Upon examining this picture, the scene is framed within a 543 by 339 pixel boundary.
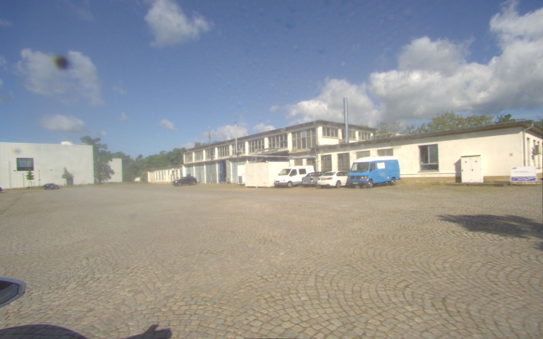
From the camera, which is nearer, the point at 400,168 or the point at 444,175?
the point at 444,175

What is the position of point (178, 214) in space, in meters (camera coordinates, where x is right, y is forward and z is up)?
(-3.53, 10.51, -1.46)

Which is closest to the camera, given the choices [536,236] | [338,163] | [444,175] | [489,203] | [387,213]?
[536,236]

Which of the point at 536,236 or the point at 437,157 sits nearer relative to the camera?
the point at 536,236

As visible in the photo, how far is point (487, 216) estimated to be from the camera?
8.66 metres

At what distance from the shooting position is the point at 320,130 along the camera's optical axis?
33688mm

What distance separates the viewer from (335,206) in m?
11.3

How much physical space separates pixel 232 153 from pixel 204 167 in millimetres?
11121

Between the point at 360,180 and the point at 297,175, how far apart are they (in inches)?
320

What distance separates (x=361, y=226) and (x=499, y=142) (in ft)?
63.4

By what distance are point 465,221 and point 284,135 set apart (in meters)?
31.6

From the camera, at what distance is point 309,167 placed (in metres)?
29.7

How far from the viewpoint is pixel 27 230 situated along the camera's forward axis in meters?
8.58

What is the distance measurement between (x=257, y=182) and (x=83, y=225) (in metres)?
22.6

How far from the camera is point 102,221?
9.45 meters

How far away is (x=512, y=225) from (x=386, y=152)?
20.5 metres

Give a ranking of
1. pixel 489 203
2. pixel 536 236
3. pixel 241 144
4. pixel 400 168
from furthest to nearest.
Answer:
1. pixel 241 144
2. pixel 400 168
3. pixel 489 203
4. pixel 536 236

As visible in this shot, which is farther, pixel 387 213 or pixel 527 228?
pixel 387 213

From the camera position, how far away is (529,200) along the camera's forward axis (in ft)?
39.2

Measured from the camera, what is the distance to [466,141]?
21.9 metres

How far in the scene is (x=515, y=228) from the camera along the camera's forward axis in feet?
23.3

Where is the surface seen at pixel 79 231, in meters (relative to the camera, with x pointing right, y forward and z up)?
(-5.41, 7.83, -1.55)

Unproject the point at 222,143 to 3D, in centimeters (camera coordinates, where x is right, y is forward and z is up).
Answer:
(-913, 5112, 548)
